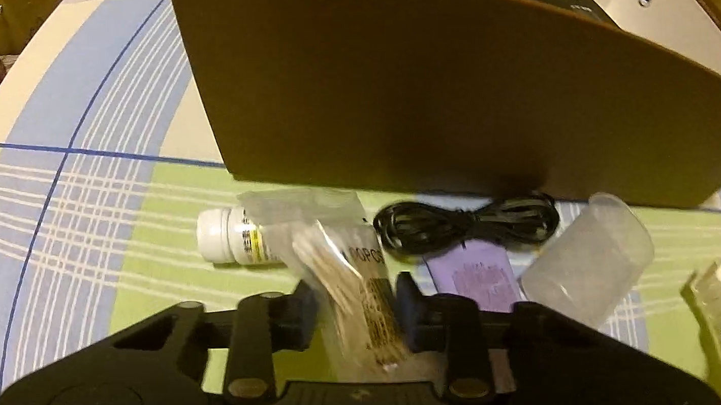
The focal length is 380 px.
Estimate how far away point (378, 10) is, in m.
0.102
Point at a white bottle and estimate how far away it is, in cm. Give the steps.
Position in the image: (229, 237)
Opposite edges: (236, 206), (239, 264)
Size in pixels = √((239 - 236)² + (264 - 206)²) = 58 px
Actual size ≈ 2.5 cm
Distance = focal length × actual size / size in pixels = 380 × 2.5 / 58 = 16.4 cm
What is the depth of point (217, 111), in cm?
14.5
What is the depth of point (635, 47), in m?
0.100
